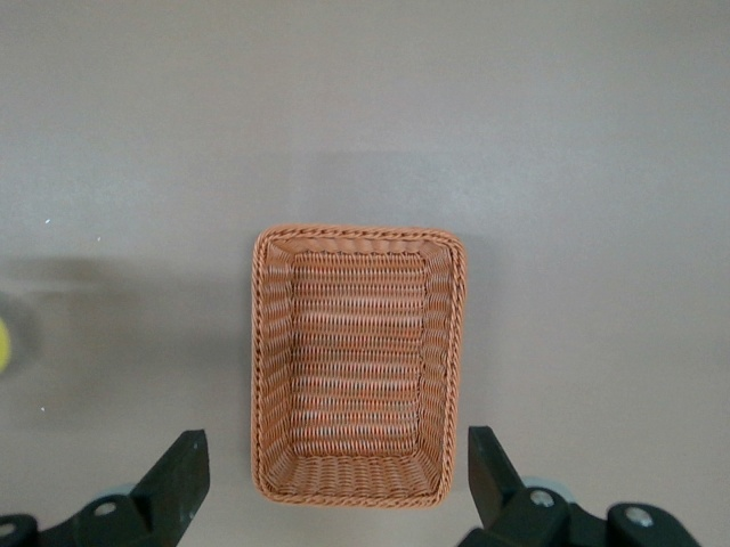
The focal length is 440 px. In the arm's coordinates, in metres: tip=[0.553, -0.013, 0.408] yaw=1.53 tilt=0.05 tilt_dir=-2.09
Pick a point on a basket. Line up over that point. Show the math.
Basket: at (358, 307)
Going straight down, the gripper lands at: (370, 292)
Gap right in the picture ≈ -0.015 m
Gap up in the picture ≈ -0.019 m
Picture right, in the arm's axes = (cos(yaw), sin(yaw)) = (cos(1.53), sin(1.53)) = (0.041, 0.999)
Picture up, in the arm's axes = (-sin(yaw), cos(yaw)) = (-0.999, 0.041)
Move = gap right × picture right + gap up × picture up = -0.015 × (0.041, 0.999) + (-0.019) × (-0.999, 0.041) = (0.018, -0.016) m
Goal = tip + move = (0.553, -0.013) + (0.018, -0.016) = (0.571, -0.029) m
Distance to move = √(0.018² + (-0.016)²) = 0.024 m
Already lined up (within 0.02 m)? 0.024 ≥ 0.02, so no
